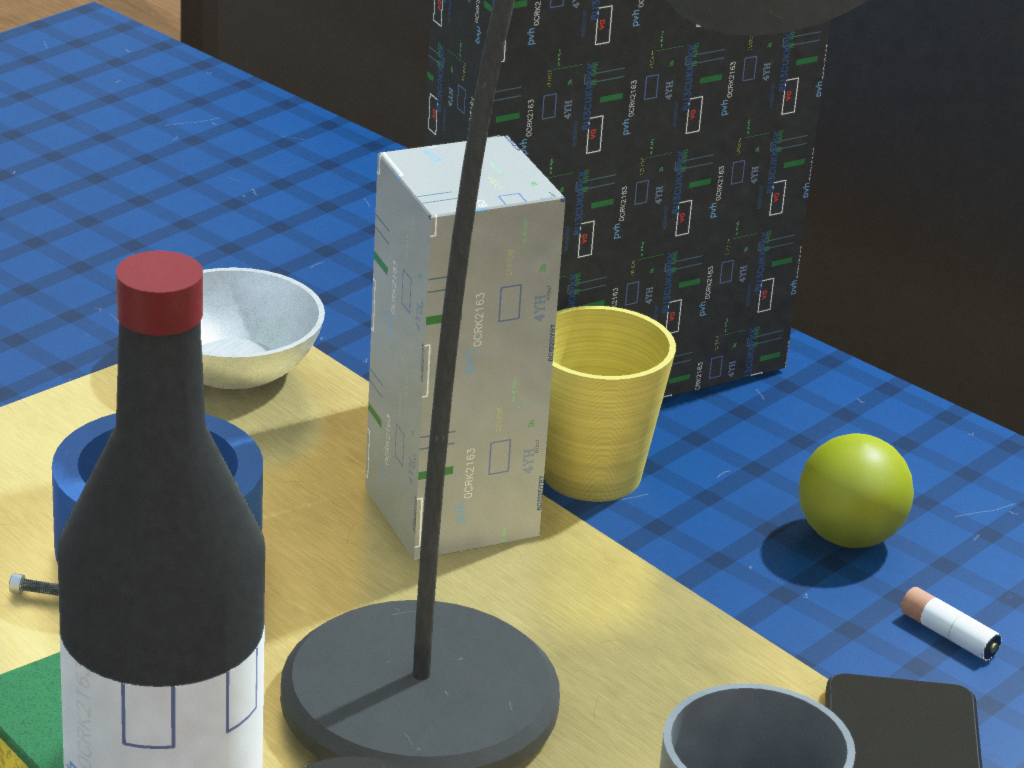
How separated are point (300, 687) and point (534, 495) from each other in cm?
18.5

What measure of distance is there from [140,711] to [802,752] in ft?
0.902

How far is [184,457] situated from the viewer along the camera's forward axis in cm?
97.6

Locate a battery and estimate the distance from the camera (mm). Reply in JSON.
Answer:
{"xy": [951, 623], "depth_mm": 1304}

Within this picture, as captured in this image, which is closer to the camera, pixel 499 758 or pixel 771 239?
pixel 499 758

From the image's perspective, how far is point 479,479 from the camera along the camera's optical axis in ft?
4.361

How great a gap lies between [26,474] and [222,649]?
1.346 feet

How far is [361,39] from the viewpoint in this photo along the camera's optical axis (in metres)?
1.916

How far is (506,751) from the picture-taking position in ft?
3.917

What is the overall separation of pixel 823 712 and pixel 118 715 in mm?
281

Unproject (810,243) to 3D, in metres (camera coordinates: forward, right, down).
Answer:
(1.701, 0.184, -0.087)

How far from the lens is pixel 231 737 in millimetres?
1026

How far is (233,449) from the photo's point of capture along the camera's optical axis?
1.327 metres

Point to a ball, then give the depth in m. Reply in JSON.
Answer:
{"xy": [856, 490], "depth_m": 1.340}

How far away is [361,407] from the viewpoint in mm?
1458

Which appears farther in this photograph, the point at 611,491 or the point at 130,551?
the point at 611,491

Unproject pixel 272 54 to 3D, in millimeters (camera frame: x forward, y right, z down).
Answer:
(1987, -173, -238)

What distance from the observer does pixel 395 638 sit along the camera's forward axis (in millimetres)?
1254

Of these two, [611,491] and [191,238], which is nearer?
[611,491]
